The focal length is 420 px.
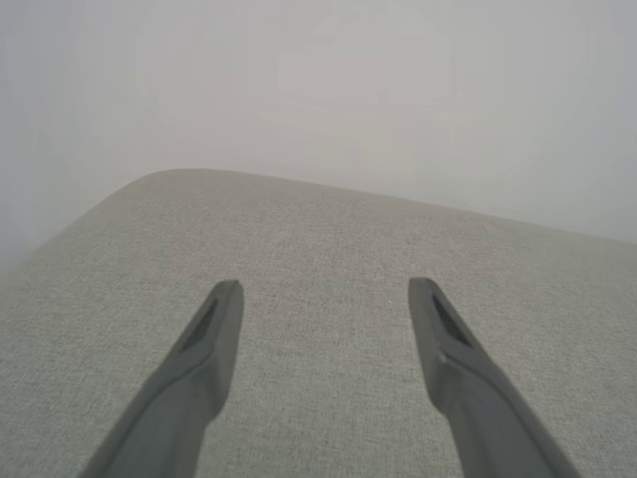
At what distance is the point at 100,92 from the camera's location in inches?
25.81

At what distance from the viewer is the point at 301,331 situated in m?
0.282

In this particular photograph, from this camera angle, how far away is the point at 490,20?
1.793 ft

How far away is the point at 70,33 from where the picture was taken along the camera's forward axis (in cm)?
61.3

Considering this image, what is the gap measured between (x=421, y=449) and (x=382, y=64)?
52.0 centimetres

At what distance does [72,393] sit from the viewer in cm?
23.7

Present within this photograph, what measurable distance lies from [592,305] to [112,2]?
2.265 ft

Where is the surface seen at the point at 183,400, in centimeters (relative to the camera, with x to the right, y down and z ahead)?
(-2.5, 2.9, 7.8)

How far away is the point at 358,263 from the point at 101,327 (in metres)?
0.189

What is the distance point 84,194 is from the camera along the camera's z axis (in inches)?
29.25

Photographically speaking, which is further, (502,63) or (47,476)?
(502,63)

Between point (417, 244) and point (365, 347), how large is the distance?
130 millimetres

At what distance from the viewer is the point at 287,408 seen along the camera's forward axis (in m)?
0.239

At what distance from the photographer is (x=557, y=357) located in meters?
0.276

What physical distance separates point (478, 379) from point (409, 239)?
0.306 meters

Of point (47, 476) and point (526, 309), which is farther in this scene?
point (526, 309)

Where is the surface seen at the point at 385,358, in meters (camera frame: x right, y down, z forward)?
(0.043, 0.076, 0.268)

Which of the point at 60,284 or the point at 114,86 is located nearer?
the point at 60,284

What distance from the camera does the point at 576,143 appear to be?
24.49 inches

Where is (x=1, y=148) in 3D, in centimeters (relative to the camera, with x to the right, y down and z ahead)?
(-54.7, -15.6, 71.8)

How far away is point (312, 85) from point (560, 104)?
36.9cm

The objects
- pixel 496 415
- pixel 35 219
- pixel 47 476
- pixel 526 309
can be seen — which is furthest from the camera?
pixel 35 219

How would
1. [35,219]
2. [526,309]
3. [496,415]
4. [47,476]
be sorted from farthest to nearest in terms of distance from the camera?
1. [35,219]
2. [526,309]
3. [47,476]
4. [496,415]
